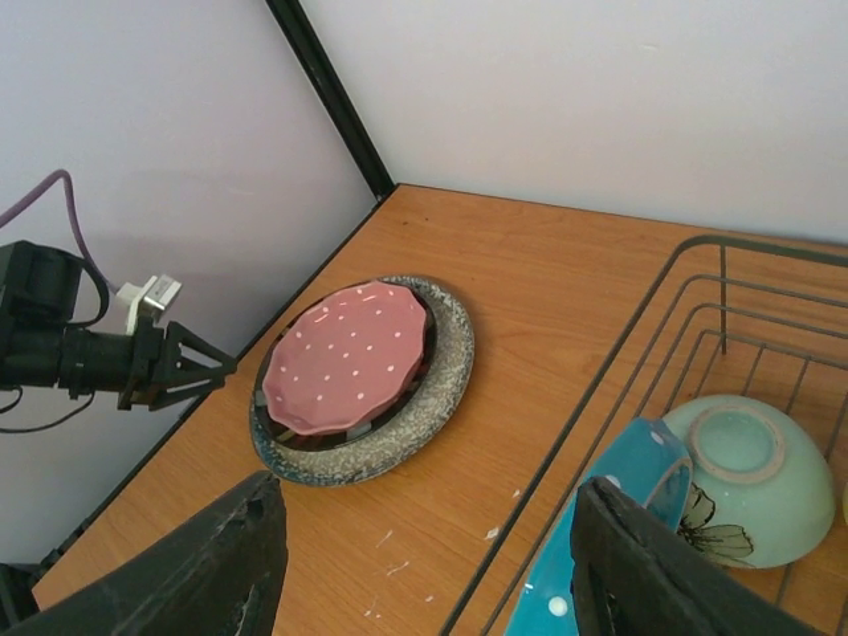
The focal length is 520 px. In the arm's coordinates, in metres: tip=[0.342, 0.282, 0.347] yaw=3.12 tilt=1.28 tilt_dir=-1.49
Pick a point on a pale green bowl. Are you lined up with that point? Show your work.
Pale green bowl: at (742, 478)
Going straight down, the gripper lands: below the picture
Gap right in the picture ~ 0.108 m
Gap up in the picture ~ 0.104 m
Picture right, in the arm's axes = (cos(yaw), sin(yaw)) = (cos(3.12), sin(3.12)) = (-1.000, 0.022)
Picture up, in the arm's axes = (-sin(yaw), cos(yaw)) = (-0.022, -1.000)
Move = gap right * picture right + gap up * picture up = 0.108 * (-1.000, 0.022) + 0.104 * (-0.022, -1.000) = (-0.110, -0.102) m
Target = tip + move = (0.342, 0.282) + (-0.110, -0.102) = (0.232, 0.180) m
Distance to move = sqrt((-0.110)**2 + (-0.102)**2) = 0.150 m
Lined up (within 0.02 m)? 0.150 >= 0.02, so no
